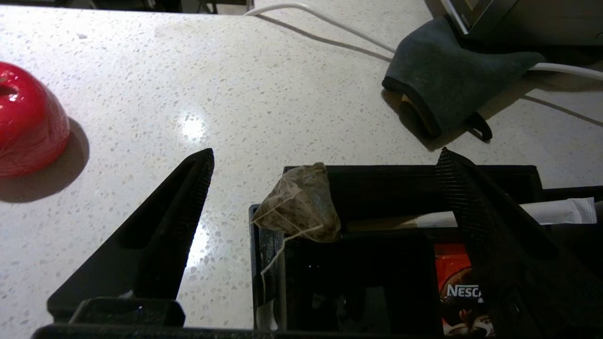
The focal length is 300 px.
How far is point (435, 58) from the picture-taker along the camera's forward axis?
0.31 meters

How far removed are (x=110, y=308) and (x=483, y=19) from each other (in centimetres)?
38.9

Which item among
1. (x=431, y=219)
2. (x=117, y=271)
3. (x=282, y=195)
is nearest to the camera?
(x=117, y=271)

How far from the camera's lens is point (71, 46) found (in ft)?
0.98

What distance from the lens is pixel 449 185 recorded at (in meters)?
0.11

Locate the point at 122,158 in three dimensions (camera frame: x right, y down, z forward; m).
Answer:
(-0.150, -0.010, 0.252)

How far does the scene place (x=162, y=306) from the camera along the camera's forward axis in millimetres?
61

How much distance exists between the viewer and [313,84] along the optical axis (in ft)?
1.03

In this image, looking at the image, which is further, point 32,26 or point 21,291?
point 32,26

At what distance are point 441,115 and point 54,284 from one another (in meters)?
0.34

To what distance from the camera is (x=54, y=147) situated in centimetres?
22.5

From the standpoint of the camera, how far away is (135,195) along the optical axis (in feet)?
0.79

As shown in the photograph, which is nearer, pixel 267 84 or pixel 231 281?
pixel 231 281

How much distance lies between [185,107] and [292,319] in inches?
8.41

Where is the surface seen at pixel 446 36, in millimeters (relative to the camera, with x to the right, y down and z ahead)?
(162, -151, 338)

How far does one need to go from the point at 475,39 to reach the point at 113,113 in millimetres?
381

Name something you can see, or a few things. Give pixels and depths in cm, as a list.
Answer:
- black organiser box (377, 188): 17.9 cm
- tea bag (299, 205): 13.5 cm

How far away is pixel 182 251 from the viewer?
9.0cm
